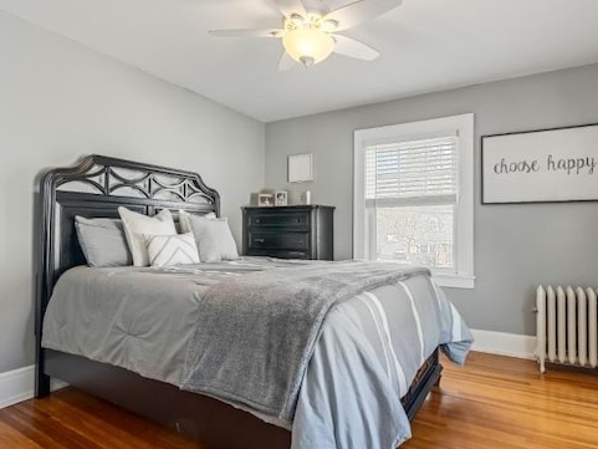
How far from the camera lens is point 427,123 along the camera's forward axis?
12.7ft

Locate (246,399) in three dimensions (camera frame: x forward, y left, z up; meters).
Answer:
(1.51, 0.21, -0.69)

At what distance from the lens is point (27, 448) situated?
190 cm

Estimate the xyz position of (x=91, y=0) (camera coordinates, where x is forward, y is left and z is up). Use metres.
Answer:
(2.36, 1.26, 1.35)

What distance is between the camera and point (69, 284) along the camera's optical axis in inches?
95.3

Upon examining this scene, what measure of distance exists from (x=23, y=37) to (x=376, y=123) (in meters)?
3.10

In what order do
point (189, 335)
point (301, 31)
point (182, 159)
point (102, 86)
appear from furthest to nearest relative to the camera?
point (182, 159)
point (102, 86)
point (301, 31)
point (189, 335)

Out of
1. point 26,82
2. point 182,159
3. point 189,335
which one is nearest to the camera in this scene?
point 189,335

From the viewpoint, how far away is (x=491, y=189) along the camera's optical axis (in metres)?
3.54

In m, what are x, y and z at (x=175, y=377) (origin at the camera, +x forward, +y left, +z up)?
(1.79, 0.57, -0.71)

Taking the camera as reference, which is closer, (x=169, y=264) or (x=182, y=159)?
(x=169, y=264)

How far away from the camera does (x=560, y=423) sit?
7.23ft

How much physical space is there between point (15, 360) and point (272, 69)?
286cm

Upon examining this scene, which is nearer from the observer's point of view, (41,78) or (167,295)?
(167,295)

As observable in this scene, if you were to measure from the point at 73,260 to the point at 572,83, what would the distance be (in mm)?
4154

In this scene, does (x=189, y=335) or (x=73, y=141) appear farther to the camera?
(x=73, y=141)

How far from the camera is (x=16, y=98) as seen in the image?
2.51 m

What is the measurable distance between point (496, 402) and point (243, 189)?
127 inches

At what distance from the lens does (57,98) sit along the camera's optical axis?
2.74 metres

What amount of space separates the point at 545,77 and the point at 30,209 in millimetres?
4136

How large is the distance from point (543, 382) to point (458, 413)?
3.21 ft

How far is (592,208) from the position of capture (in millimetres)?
3172

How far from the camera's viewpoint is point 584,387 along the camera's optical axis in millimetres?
2761
